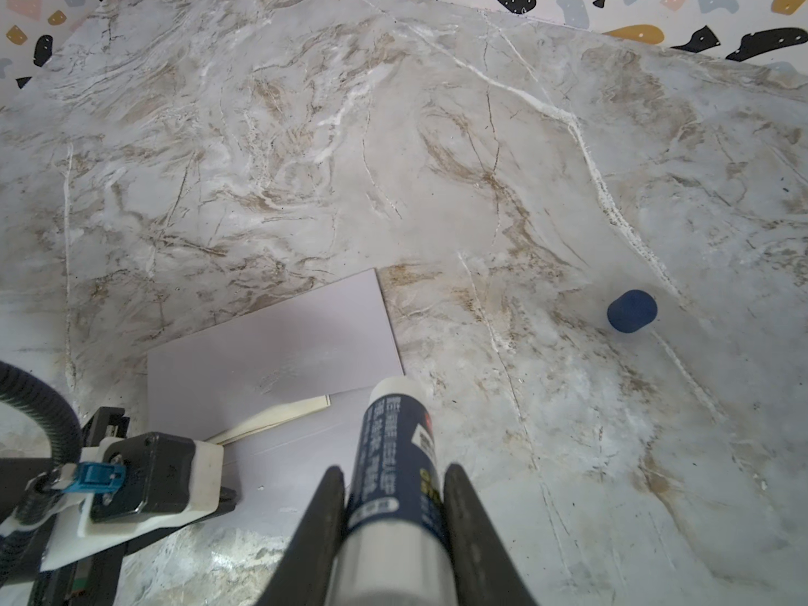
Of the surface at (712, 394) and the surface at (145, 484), the surface at (145, 484) is higher.
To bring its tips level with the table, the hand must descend twenty centimetres.
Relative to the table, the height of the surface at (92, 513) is thirteen centimetres.
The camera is thirty centimetres above the table.
